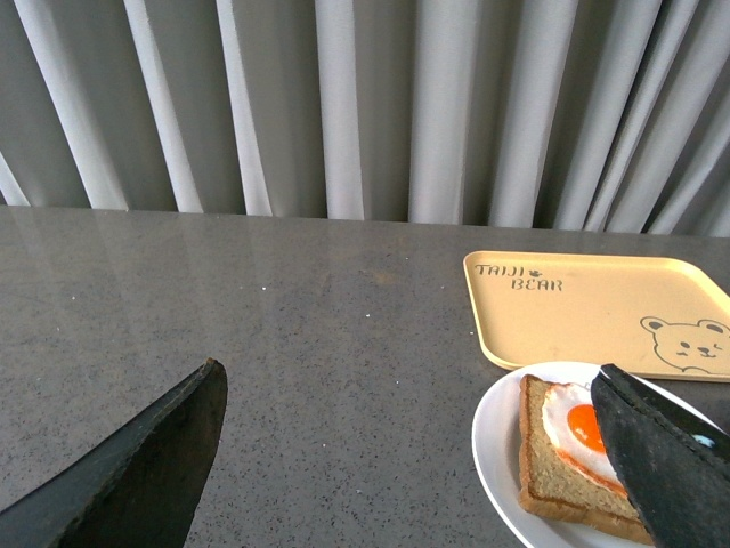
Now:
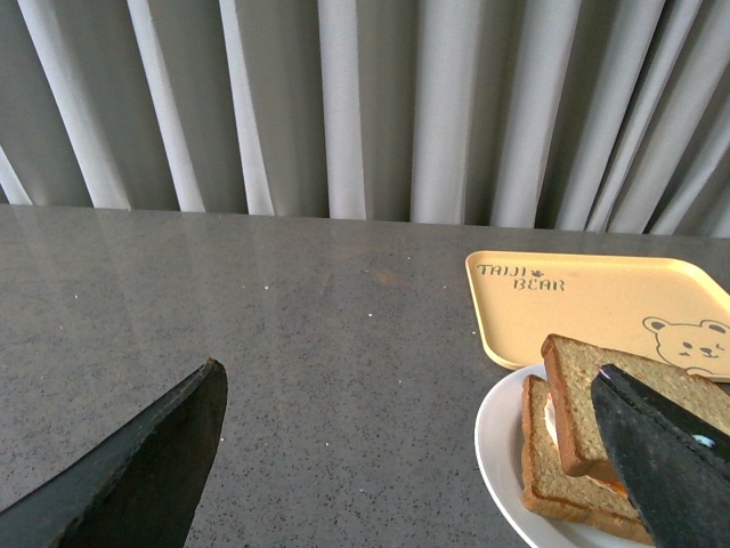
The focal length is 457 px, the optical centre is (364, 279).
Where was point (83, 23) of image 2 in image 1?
[80, 24]
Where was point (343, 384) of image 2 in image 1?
[341, 384]
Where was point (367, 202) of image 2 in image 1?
[365, 202]
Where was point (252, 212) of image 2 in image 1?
[250, 213]
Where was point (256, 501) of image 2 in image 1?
[252, 503]
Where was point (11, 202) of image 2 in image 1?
[9, 203]
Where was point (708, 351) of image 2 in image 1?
[706, 350]
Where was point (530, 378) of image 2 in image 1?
[528, 378]
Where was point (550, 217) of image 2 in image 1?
[548, 216]
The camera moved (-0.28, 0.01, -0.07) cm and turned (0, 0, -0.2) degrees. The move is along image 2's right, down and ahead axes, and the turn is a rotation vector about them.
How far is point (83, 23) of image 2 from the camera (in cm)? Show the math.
Match in image 1: (80, 24)
Lens distortion: small
With the camera's turn undone = (80, 24) rotated by (0, 0, 0.2) degrees = (81, 23)
Parallax in x = 81 - 83 = -2 px, too small to triangulate
Depth by eye ~ 61.6 cm
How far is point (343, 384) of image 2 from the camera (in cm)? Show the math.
Match in image 1: (341, 384)
Lens distortion: small
With the camera's turn undone = (341, 384) rotated by (0, 0, 0.2) degrees = (341, 384)
Parallax in x = 341 - 343 = -2 px, too small to triangulate
Depth by eye ~ 42.2 cm
